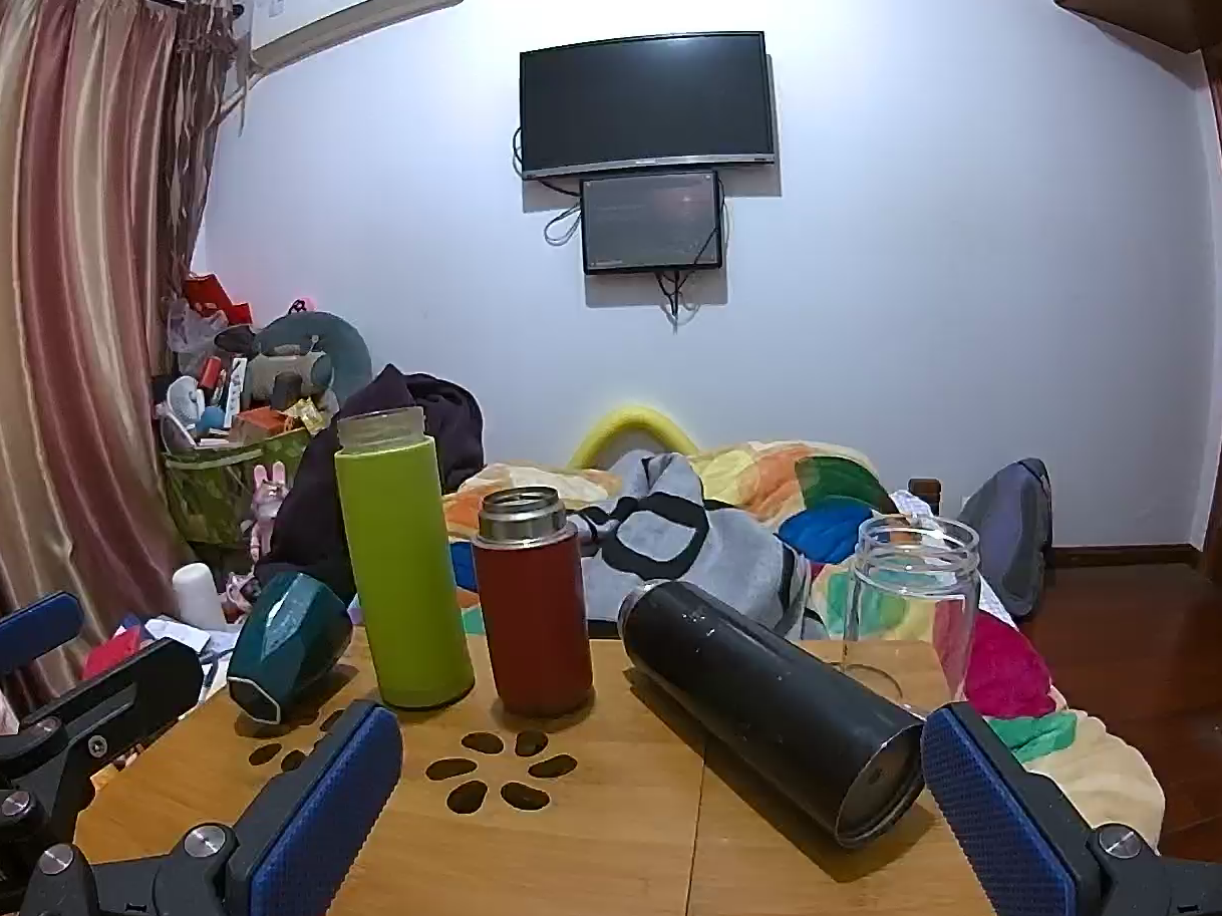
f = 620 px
> After turning the image a quarter turn counterclockwise, would the red flask sit above or below the black tumbler cup?
Below.
> Which half of the photo would a careless crop have to discard to lose the black tumbler cup, right or left?
Right.
